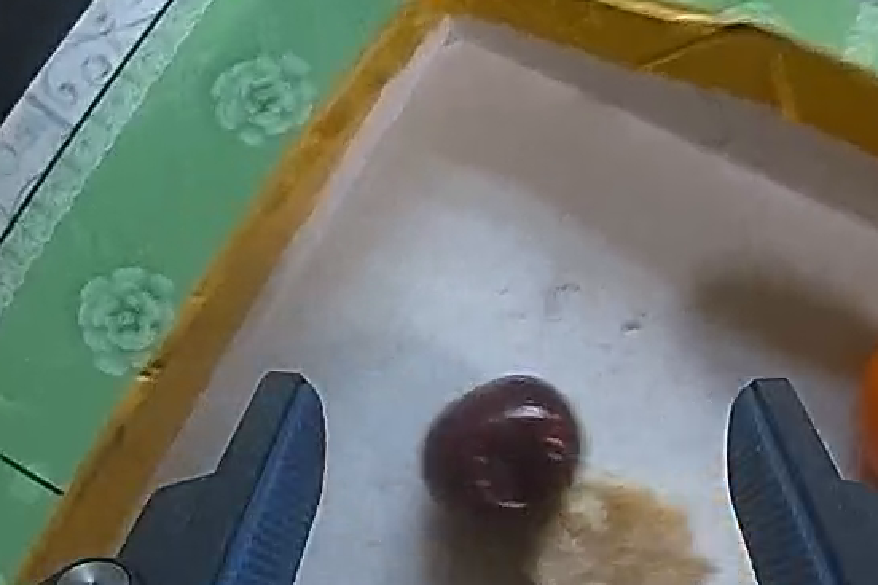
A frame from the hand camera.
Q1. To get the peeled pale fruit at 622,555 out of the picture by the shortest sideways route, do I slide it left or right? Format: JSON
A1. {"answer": "right"}

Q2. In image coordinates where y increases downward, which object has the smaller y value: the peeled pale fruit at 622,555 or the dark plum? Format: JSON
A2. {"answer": "the dark plum"}

